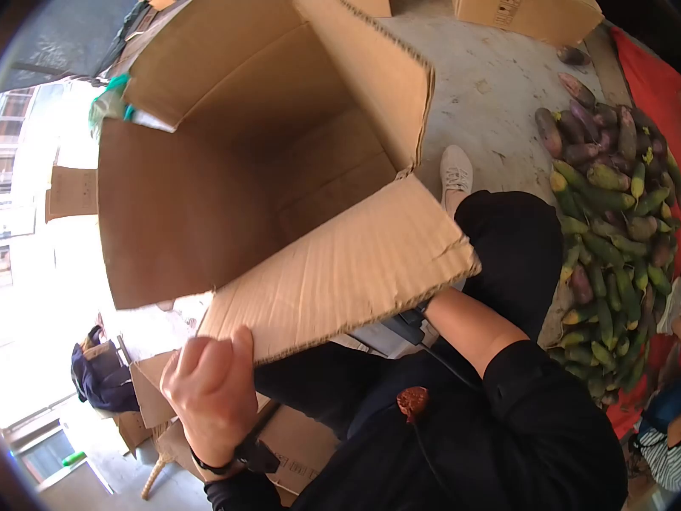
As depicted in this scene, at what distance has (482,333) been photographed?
27.2 centimetres

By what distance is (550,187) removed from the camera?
0.581m

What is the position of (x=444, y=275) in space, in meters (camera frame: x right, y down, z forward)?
(0.057, 0.011, 0.137)

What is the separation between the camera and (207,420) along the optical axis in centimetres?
13.6

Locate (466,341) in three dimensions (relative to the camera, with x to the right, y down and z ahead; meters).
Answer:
(0.158, 0.110, 0.291)

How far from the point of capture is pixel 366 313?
150 mm

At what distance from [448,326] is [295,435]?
19.49 inches

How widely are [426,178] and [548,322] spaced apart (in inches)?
23.77

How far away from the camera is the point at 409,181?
9.50 inches

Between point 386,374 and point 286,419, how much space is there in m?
0.350

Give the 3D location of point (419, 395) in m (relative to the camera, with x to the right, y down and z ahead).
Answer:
(0.084, 0.155, 0.250)

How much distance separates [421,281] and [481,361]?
0.730ft

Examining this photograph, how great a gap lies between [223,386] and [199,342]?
3.5cm

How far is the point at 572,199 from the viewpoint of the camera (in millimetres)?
537

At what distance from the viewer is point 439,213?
0.175 meters

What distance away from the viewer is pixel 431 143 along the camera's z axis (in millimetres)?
673

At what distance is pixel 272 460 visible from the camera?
20.3cm
